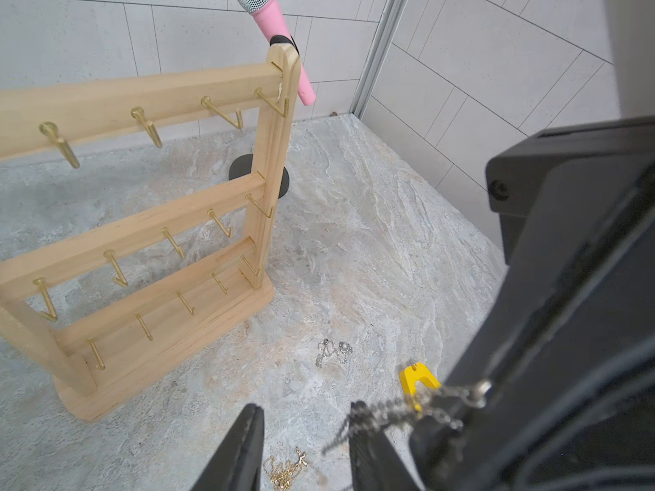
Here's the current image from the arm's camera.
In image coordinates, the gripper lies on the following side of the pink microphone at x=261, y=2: right.
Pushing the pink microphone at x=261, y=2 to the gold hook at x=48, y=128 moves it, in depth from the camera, closer
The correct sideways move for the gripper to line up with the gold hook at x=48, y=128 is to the left.
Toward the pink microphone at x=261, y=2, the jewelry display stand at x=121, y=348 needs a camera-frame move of 14.6cm to the right, 36.6cm up and 2.4cm forward.
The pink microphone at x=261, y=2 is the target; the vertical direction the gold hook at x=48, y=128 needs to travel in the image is up.
